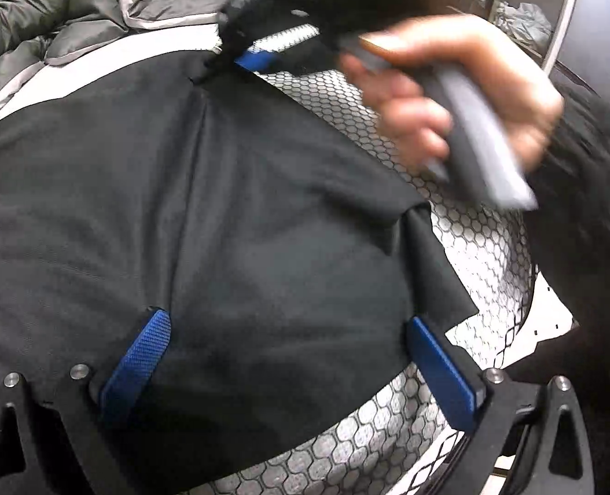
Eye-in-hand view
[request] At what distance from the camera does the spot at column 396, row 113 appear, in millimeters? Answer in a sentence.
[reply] The camera is 109 mm from the spot at column 396, row 113.
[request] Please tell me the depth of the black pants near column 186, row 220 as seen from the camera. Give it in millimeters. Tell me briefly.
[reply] Depth: 121 mm.
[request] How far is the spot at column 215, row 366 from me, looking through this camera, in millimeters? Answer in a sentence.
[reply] It's 99 mm away.
